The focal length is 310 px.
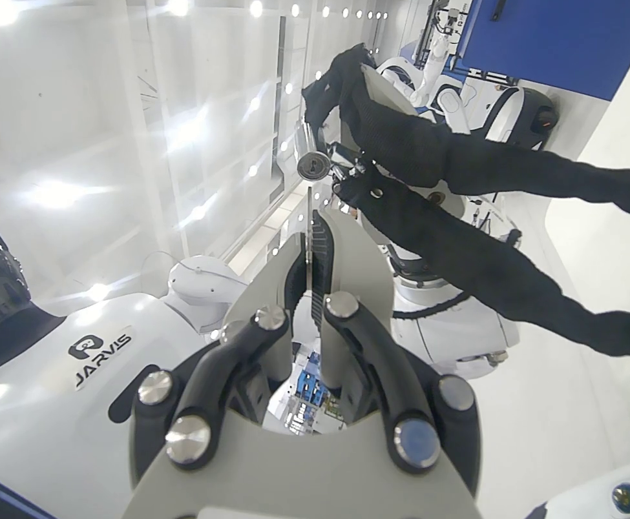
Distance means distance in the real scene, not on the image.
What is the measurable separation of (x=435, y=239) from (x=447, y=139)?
0.177 ft

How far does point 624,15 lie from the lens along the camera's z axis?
2.015 feet

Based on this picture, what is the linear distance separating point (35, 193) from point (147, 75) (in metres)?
1.717

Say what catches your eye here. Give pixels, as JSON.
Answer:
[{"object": "key", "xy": [308, 219]}]

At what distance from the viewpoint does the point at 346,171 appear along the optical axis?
0.600 ft

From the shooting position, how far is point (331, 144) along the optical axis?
17.8cm

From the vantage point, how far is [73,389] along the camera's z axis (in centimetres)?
31.3

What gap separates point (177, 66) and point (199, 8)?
72.8cm

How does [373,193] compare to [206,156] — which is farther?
[206,156]

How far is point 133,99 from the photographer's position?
122.82 inches

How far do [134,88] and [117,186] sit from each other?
3.646ft

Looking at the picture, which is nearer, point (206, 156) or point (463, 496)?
point (463, 496)

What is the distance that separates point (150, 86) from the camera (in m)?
3.222

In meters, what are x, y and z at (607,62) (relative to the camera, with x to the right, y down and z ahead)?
(0.694, -0.460, 0.677)

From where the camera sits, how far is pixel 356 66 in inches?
6.24

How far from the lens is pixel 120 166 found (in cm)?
330.6

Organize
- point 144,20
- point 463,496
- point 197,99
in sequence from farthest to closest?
1. point 197,99
2. point 144,20
3. point 463,496

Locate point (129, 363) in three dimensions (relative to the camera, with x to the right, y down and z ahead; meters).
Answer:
(-0.211, 0.120, 0.353)
